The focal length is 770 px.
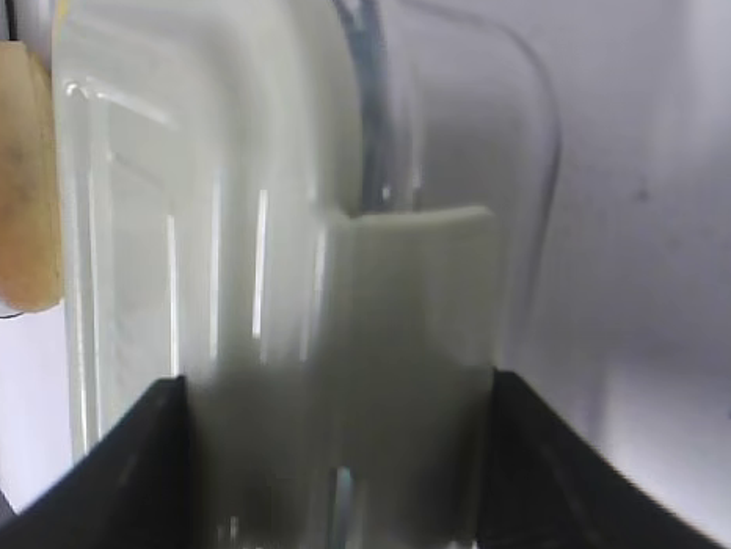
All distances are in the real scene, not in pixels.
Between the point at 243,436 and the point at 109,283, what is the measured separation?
0.163 feet

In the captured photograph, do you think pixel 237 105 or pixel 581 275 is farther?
pixel 581 275

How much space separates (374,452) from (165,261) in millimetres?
43

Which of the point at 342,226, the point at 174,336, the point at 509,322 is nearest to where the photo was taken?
the point at 342,226

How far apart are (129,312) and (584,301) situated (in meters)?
0.076

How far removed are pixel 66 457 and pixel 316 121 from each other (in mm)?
414

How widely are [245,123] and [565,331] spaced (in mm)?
74

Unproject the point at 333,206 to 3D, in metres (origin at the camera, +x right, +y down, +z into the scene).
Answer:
(-0.003, -0.007, 0.080)

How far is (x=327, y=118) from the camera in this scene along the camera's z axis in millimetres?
80

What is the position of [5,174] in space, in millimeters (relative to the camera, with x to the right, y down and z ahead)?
(-146, -40, 309)

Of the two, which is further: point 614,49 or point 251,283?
point 614,49

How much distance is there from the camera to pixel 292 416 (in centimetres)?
9.0

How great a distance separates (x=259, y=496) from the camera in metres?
0.098

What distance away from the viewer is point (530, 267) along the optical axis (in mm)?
138

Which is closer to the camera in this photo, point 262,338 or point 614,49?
point 262,338

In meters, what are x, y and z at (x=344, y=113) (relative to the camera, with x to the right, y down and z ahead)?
(-0.002, -0.017, 0.080)

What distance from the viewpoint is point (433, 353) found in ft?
0.288

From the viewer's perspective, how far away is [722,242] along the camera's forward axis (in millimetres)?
110

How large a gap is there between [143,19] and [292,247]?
43 millimetres

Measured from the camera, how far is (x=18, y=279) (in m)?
0.324

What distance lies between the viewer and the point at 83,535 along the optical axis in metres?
0.074

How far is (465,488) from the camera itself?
10.1cm

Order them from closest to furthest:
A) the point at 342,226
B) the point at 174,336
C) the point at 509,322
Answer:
the point at 342,226 < the point at 174,336 < the point at 509,322
